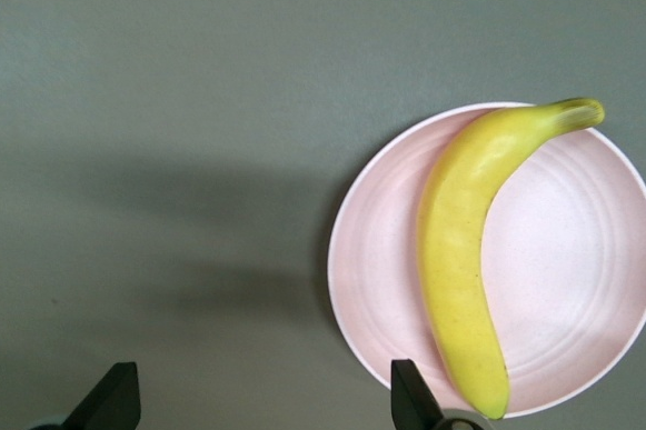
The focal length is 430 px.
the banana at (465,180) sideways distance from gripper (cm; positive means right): +10
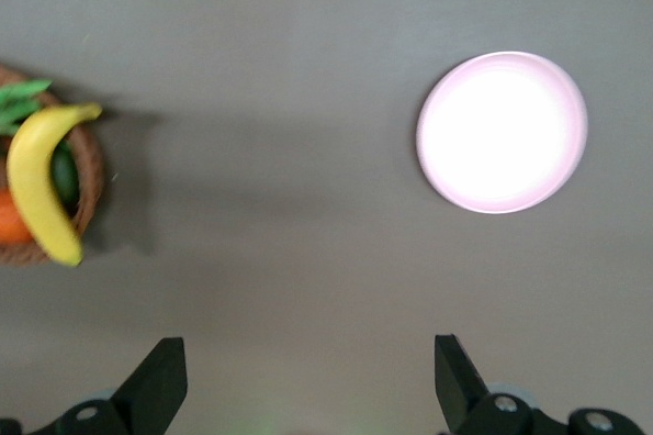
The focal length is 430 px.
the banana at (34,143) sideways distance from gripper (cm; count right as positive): -32
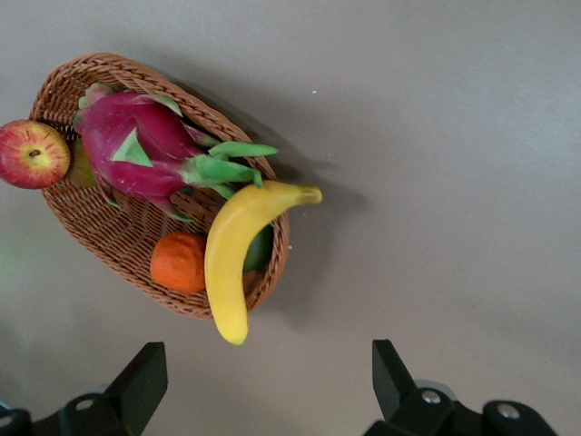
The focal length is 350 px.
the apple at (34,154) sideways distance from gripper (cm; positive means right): -27
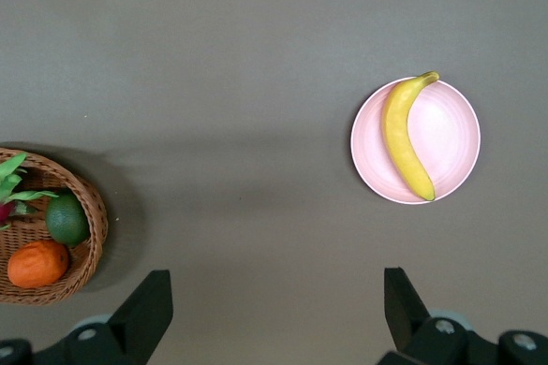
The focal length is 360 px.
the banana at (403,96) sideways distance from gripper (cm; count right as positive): +16
